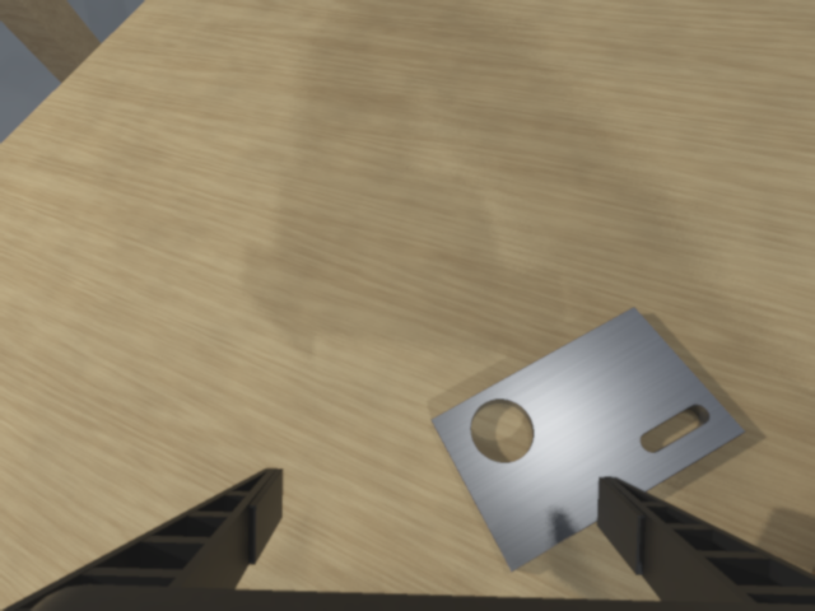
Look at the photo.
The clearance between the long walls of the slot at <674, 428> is 0.9 cm.
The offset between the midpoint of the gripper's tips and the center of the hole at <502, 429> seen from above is 3.9 cm.
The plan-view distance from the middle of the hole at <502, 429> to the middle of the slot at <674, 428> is 7.3 cm.
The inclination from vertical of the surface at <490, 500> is 90°.
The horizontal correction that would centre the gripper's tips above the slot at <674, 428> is 10.2 cm.
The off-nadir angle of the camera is 27°.
